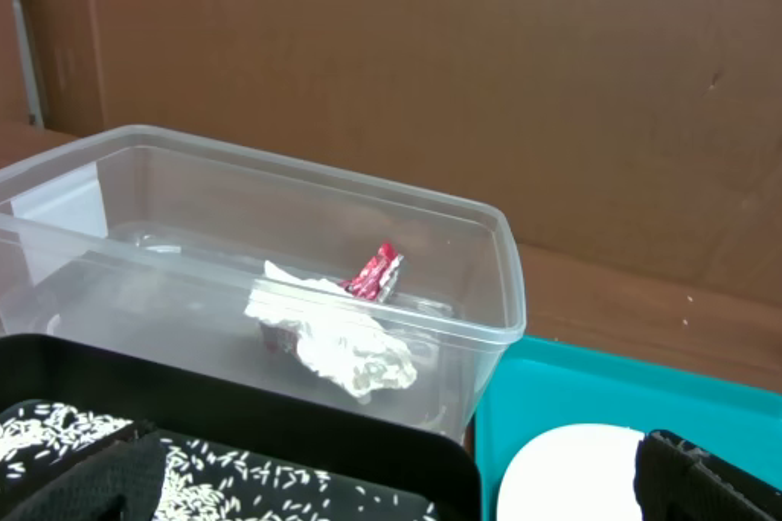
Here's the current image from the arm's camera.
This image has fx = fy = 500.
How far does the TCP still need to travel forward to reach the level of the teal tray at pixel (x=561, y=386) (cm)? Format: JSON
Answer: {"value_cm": 24.3}
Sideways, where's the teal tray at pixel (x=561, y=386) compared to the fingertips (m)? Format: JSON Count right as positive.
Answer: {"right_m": 0.126}
